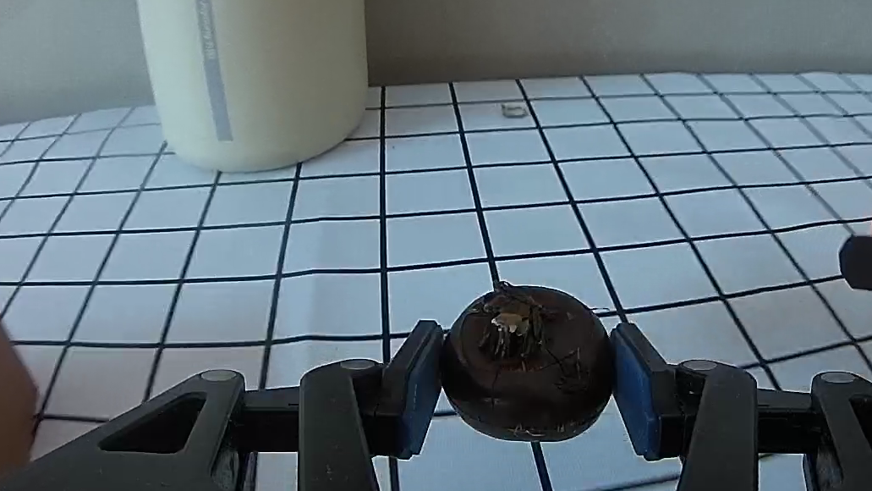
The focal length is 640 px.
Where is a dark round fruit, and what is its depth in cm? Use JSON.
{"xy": [526, 362], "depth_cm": 12.6}
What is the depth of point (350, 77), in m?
0.354
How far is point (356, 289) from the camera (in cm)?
26.3
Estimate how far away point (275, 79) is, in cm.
30.9
